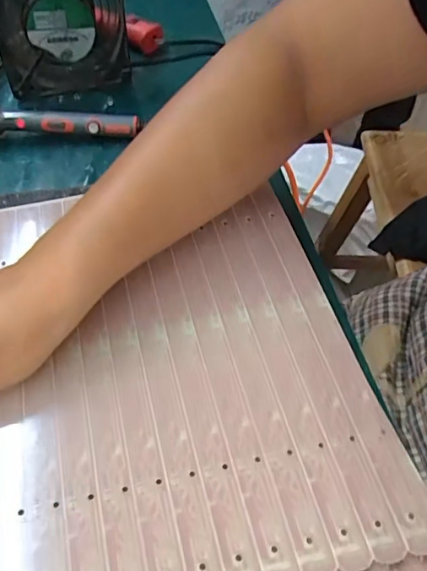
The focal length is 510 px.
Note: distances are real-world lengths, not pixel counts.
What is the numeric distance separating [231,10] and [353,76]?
117.0 cm

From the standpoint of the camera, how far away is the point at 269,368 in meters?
0.296

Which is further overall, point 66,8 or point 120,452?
point 66,8

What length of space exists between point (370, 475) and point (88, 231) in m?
0.195

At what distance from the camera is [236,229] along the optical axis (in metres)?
0.366

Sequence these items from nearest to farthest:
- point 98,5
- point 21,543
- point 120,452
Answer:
point 21,543 < point 120,452 < point 98,5

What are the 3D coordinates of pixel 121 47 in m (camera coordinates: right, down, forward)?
(-0.092, -0.233, 0.518)

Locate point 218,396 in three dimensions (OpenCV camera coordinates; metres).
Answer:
(0.003, 0.062, 0.281)

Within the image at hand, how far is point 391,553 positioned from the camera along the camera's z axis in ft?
0.777

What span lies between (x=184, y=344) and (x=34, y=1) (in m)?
0.355

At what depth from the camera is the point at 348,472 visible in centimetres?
25.9

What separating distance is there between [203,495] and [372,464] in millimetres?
88

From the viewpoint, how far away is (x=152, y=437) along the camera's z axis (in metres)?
0.264

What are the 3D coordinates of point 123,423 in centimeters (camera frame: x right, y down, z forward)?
(-4.8, 7.4, 26.7)

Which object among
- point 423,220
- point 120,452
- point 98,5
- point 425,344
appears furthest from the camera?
point 423,220

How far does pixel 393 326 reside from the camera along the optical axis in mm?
433

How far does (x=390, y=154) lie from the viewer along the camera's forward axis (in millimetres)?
804

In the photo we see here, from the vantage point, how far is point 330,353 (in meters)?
0.305

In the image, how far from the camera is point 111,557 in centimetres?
22.8

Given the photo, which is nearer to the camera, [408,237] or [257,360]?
[257,360]

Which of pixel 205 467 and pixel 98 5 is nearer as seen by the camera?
pixel 205 467

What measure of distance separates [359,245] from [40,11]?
0.778m

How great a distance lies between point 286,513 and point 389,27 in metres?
0.266
